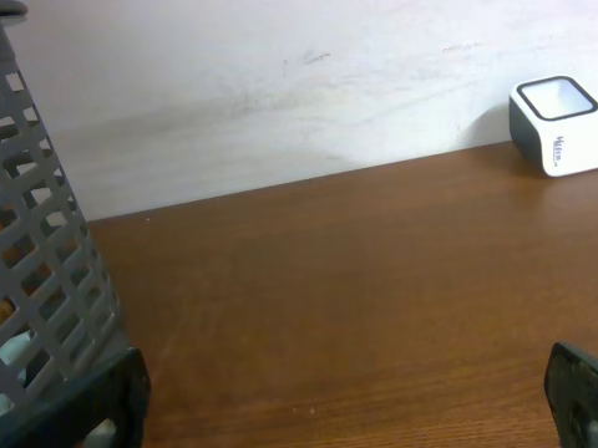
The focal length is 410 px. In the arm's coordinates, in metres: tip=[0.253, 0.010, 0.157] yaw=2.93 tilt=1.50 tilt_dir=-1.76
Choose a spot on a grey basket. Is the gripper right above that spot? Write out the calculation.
Grey basket: at (26, 260)
Going straight down, the gripper lands: below the picture
Offset right in the picture ≈ -0.214 m
Offset up in the picture ≈ 0.140 m
Picture right, in the arm's axes = (cos(yaw), sin(yaw)) = (cos(2.93), sin(2.93)) = (-0.978, 0.210)
Picture up, in the arm's axes = (-sin(yaw), cos(yaw)) = (-0.210, -0.978)
Move = offset right · picture right + offset up · picture up = -0.214 · (-0.978, 0.210) + 0.140 · (-0.210, -0.978) = (0.180, -0.182) m
New position = tip + move = (0.253, 0.010) + (0.180, -0.182) = (0.433, -0.172) m
Distance to move = √(0.180² + (-0.182)²) = 0.256 m
Lined up (within 0.02 m)? 0.256 ≥ 0.02, so no
